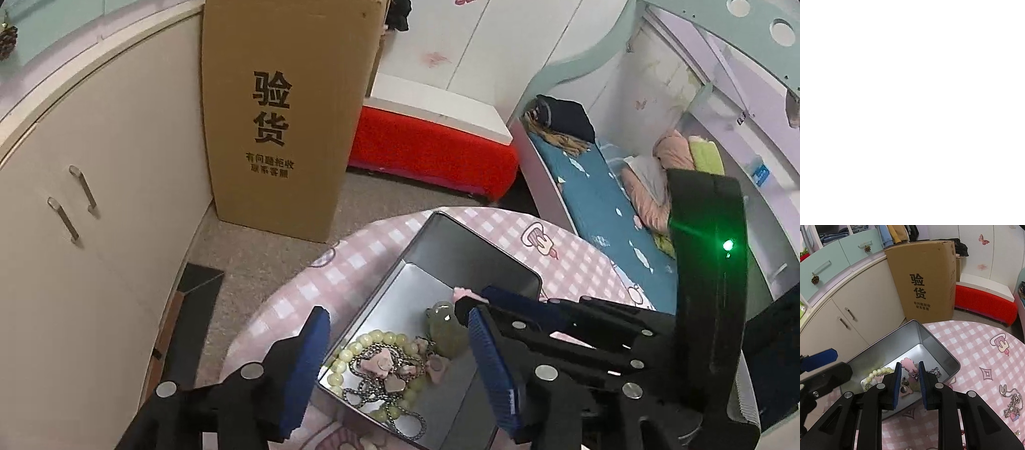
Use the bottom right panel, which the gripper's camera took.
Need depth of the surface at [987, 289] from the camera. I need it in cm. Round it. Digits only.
78
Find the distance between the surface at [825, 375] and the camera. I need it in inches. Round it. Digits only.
2
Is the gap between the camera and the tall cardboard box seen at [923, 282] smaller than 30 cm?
no
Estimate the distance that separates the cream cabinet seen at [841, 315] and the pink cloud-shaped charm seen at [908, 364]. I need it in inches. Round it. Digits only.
23
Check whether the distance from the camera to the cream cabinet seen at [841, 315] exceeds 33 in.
no
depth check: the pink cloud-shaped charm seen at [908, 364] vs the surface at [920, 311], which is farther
surface at [920, 311]
